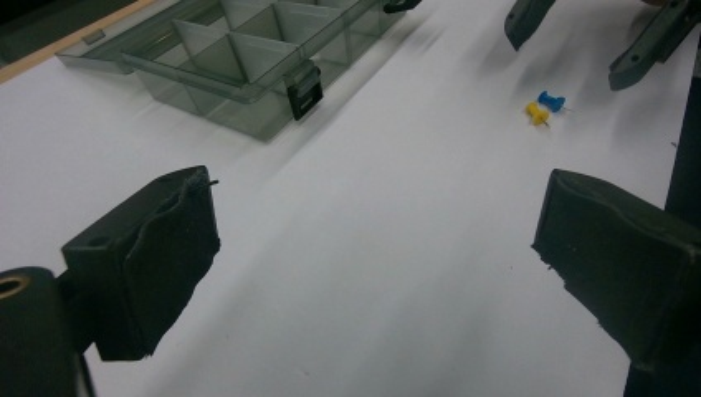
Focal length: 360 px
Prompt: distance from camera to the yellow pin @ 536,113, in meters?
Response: Approximately 0.209 meters.

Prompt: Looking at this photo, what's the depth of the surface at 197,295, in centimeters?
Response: I'd say 16.7 centimeters.

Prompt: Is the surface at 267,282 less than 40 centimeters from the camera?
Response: Yes.

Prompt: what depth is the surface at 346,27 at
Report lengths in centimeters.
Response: About 24.4 centimeters from the camera.

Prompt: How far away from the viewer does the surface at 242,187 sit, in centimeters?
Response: 20.8 centimeters.

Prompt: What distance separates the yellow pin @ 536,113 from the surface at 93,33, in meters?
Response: It comes to 0.408 meters.

